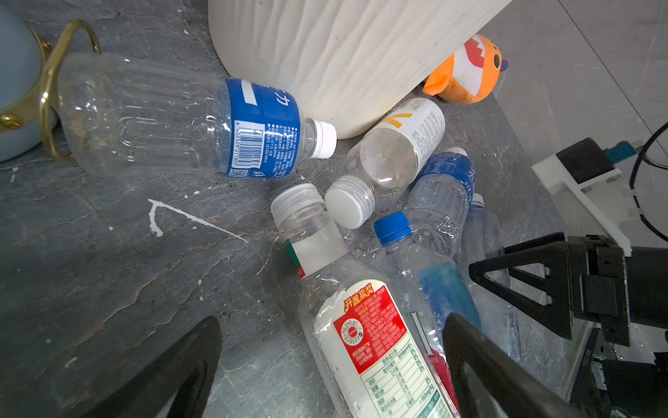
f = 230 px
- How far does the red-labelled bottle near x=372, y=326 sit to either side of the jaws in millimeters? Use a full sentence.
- To line the gripper up with the red-labelled bottle near x=372, y=326, it needs to move 24 millimetres to the right.
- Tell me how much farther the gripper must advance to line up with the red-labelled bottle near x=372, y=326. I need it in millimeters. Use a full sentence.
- Only counting the approach direction, the red-labelled bottle near x=372, y=326 is forward of the fingertip plane by 30 millimetres.
